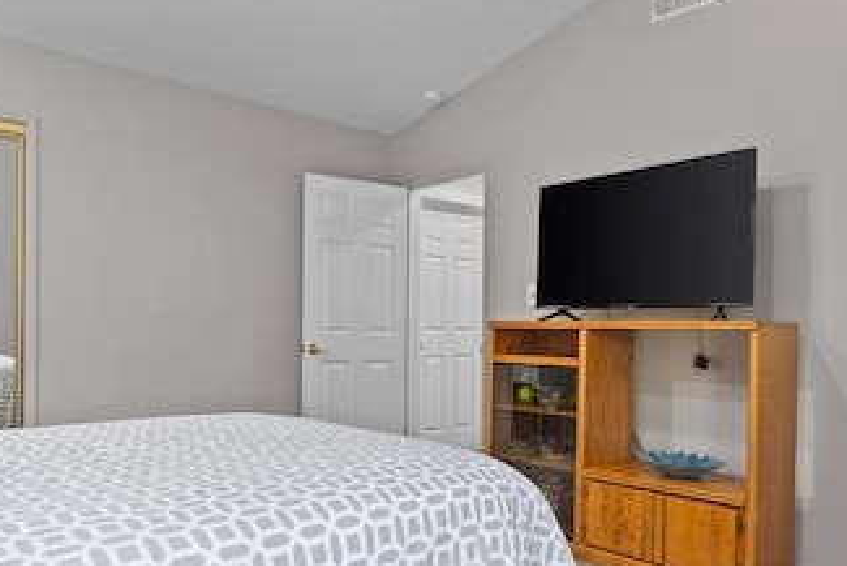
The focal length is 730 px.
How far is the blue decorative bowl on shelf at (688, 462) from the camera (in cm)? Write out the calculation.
Opposite edges: (639, 457), (725, 465)
True size ≈ 38.2 cm
Apparent size = √((725 - 639)² + (465 - 457)²) = 86 px
Depth = focal length × true size / apparent size = 730 × 38.2 / 86 = 324.3 cm
